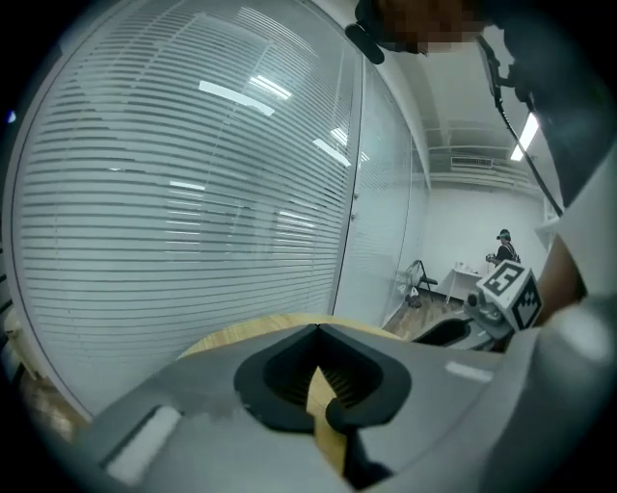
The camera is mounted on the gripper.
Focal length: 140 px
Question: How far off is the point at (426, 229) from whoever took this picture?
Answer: 243.9 cm

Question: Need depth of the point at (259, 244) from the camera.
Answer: 37.2 cm

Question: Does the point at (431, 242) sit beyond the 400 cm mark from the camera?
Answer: nope

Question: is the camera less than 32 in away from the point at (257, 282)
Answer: yep

